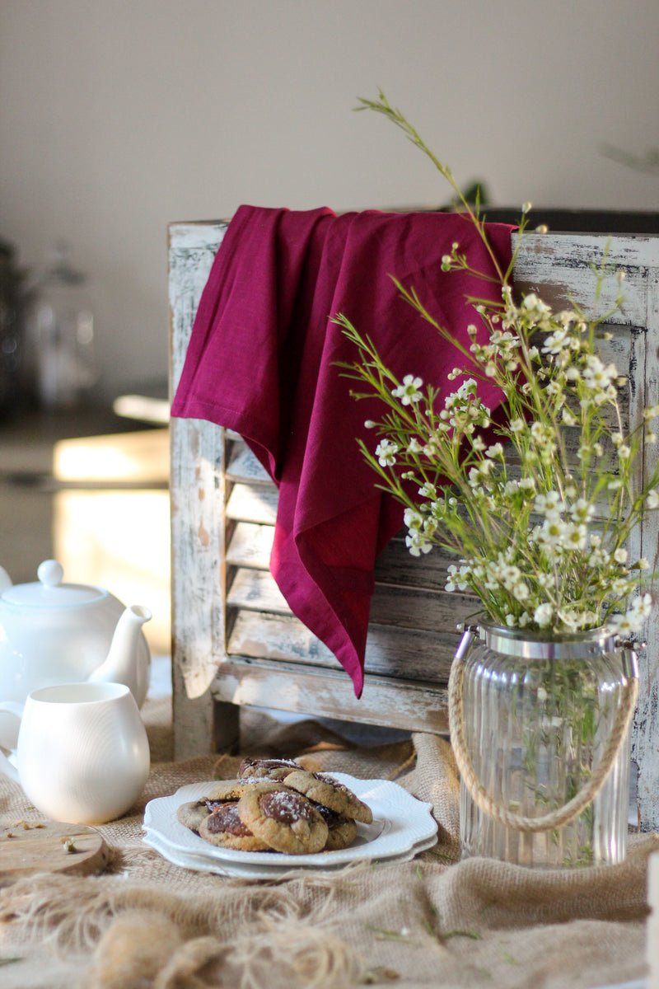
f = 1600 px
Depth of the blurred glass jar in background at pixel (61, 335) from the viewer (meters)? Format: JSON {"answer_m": 2.464}
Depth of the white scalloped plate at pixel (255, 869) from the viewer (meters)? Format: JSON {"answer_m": 1.088}
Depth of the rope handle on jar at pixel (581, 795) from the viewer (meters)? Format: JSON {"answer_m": 1.045}
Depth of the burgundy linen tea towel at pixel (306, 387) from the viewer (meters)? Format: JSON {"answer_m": 1.244}
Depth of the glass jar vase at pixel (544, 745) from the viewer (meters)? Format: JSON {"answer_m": 1.071}
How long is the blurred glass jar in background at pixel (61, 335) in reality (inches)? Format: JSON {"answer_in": 10.0}
